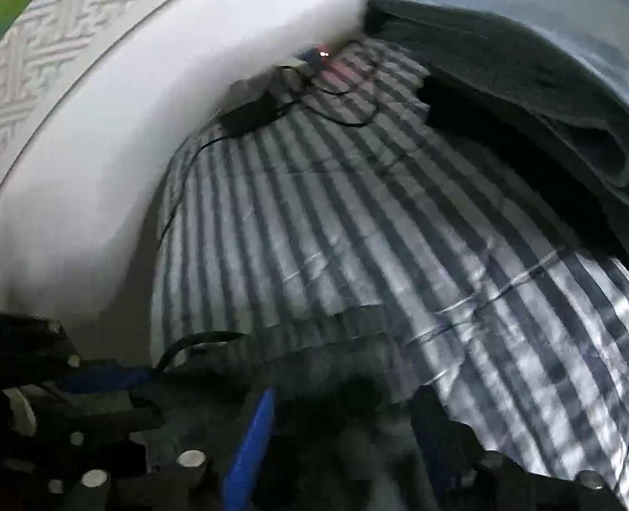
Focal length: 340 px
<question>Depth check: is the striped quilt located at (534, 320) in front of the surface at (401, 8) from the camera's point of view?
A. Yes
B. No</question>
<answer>A</answer>
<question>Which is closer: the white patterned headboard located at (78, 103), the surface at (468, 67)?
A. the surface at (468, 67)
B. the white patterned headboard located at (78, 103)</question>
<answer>A</answer>
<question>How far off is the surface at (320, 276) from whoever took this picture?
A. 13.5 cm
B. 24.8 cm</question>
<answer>B</answer>
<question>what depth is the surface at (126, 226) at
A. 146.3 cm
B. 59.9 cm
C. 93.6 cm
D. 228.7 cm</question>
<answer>B</answer>
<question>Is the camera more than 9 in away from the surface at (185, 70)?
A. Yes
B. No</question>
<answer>A</answer>
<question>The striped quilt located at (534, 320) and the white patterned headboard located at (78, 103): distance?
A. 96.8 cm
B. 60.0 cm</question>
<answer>B</answer>
